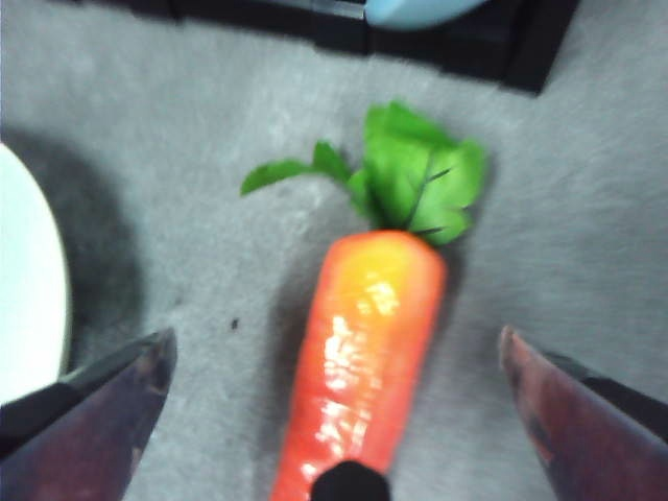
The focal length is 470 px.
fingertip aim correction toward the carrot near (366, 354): Right 0.007 m, then down 0.004 m
